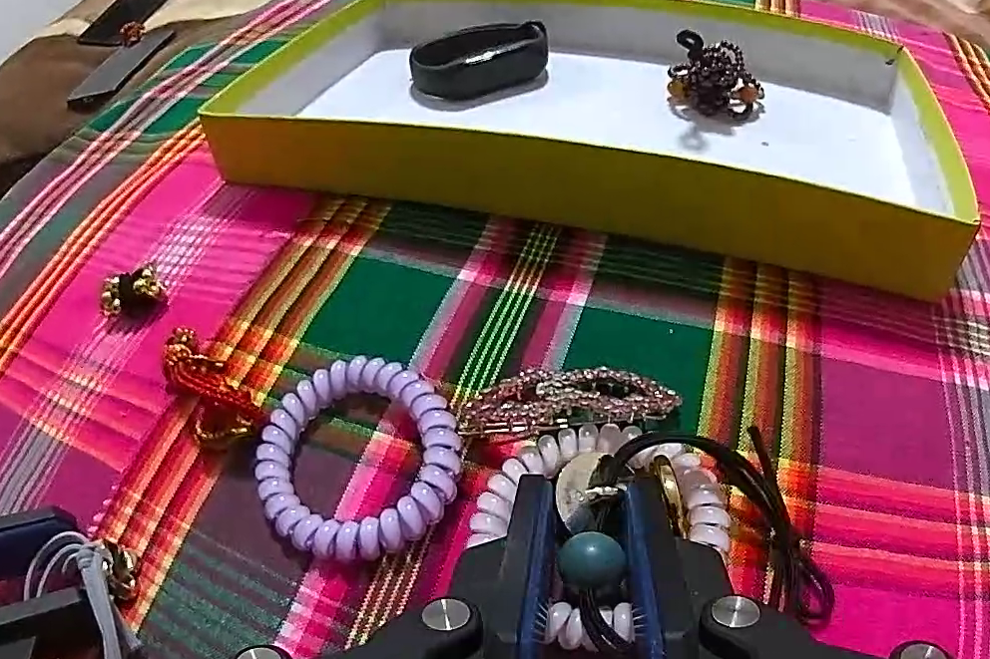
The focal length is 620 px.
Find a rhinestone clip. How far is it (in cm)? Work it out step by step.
Position in the image: (568, 396)
Opposite edges: (455, 410), (674, 391)
Size in the image = sqrt((674 - 455)**2 + (410 - 391)**2) = 220 px
Physical size ~ 5.4 cm
Depth = focal length * physical size / size in the image = 620 * 5.4 / 220 = 15.2 cm
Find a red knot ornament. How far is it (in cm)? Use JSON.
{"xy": [209, 386], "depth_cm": 13.2}
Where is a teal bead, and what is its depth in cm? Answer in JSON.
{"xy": [593, 557], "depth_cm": 11.1}
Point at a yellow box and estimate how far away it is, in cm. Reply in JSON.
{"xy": [588, 181], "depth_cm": 17.8}
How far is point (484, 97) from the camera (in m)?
0.25
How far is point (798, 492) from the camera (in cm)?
13.5
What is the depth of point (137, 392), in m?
0.15
